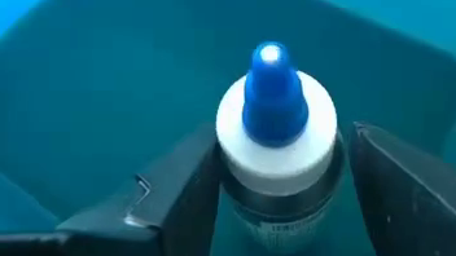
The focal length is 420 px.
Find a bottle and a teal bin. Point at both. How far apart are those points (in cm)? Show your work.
Bottle: pixel (277, 137), depth ≈ 8.9 cm
Teal bin: pixel (56, 22), depth ≈ 23.9 cm
Gap across the image ≈ 12.6 cm
Depth gap = 23.9 - 8.9 = 15.0 cm
Total distance = sqrt(gap across the image^2 + depth gap^2) = sqrt(12.6^2 + 15.0^2) = 19.6 cm
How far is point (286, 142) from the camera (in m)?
0.090
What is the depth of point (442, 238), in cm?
6.5
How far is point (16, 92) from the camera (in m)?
0.217
